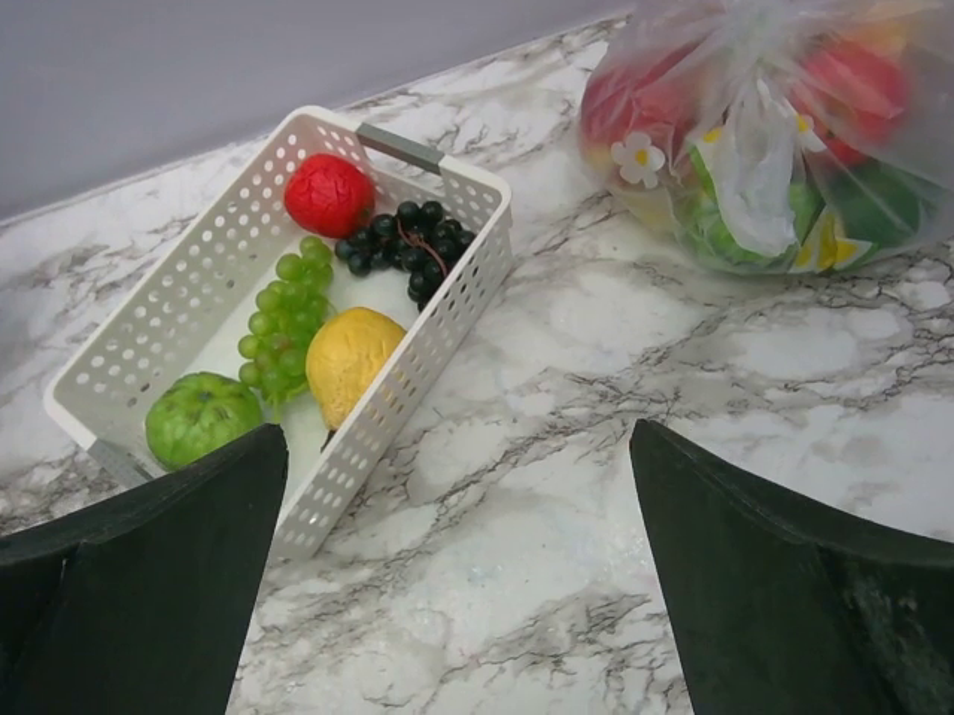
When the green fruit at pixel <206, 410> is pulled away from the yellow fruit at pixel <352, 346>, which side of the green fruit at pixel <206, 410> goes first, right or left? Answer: left
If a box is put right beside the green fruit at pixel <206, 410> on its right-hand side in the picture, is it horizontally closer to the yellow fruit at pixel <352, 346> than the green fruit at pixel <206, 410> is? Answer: yes
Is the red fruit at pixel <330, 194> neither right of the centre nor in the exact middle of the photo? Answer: yes
